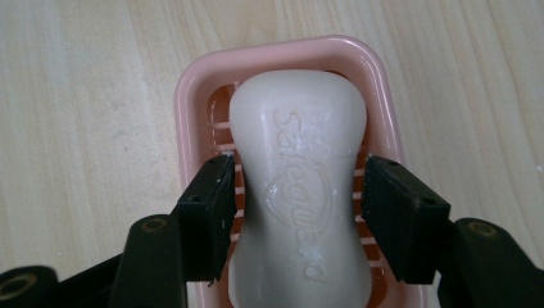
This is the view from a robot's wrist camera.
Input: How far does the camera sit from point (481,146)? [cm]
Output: The depth is 14 centimeters.
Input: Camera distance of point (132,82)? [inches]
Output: Approximately 6 inches.
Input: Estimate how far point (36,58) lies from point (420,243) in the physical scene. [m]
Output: It's about 0.19 meters.
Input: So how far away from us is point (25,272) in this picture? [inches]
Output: About 2 inches from the camera.
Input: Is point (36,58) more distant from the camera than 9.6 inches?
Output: No.
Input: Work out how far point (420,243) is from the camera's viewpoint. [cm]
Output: Roughly 6 centimeters.
